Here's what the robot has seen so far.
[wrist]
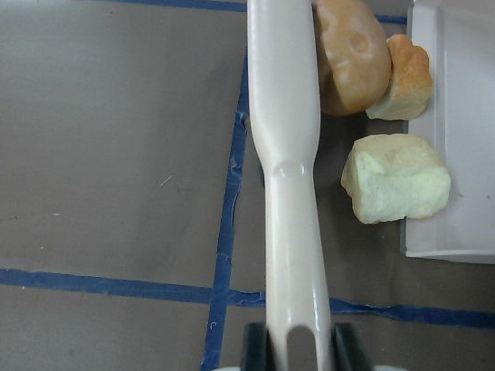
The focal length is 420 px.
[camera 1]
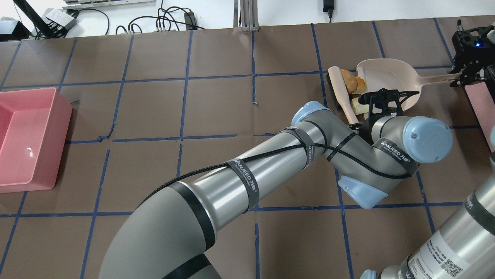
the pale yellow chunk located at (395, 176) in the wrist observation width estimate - 65 millimetres.
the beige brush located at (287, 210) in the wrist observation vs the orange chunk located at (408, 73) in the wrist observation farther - The orange chunk.
